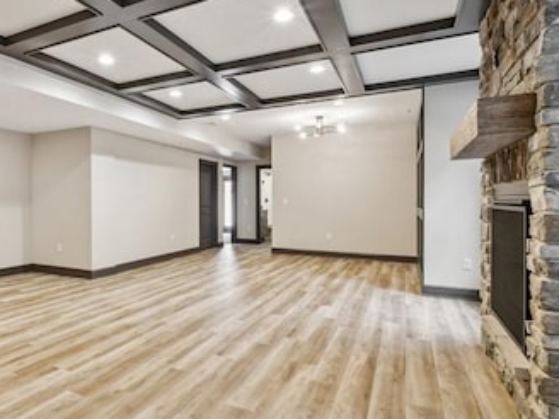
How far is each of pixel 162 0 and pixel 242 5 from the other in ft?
2.13

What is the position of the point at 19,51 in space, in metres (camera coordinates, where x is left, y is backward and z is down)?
(2.48, -3.28, -1.51)

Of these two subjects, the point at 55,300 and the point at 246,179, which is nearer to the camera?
the point at 55,300

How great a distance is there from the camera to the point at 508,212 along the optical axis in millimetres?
3168

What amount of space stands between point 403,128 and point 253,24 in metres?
5.56

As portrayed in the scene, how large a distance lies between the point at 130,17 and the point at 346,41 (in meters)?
1.93

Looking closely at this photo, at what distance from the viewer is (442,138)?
549 cm

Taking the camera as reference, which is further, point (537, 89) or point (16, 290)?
point (16, 290)

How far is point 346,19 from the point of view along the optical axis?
11.5ft

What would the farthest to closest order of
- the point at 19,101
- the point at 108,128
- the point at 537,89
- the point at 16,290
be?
the point at 108,128 > the point at 16,290 > the point at 19,101 > the point at 537,89

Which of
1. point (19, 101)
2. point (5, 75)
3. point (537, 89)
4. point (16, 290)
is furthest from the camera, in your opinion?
point (16, 290)

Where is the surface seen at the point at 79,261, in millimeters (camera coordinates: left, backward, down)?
(3212, -5753, 829)

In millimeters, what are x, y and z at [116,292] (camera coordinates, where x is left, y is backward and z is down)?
(2213, -4965, 1107)

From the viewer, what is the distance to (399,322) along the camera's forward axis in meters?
4.38

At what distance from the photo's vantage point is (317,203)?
890 centimetres

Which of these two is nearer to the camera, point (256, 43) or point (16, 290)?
point (256, 43)

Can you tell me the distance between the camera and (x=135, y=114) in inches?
214

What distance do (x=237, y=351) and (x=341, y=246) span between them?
579 cm

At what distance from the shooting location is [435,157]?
5.55 m

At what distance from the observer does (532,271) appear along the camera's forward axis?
233 centimetres

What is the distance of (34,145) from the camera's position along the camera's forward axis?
19.8 ft

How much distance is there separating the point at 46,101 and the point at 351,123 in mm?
5548

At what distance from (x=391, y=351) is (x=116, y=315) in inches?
102
